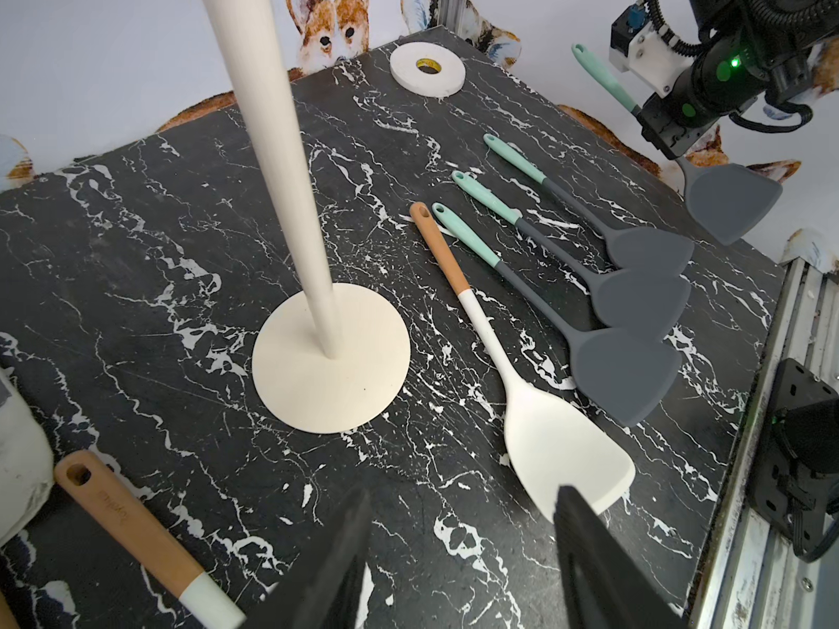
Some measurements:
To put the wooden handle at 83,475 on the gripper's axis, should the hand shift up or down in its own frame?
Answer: down
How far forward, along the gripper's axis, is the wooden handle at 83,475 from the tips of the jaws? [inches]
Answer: 4.4 inches
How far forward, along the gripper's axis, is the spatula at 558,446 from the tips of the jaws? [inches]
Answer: 6.4 inches
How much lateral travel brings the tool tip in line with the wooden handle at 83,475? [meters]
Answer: 0.273 meters left
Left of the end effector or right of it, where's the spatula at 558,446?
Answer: right
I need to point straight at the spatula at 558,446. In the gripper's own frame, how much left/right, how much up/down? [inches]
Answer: 3.2 inches right, then 6.1 inches down
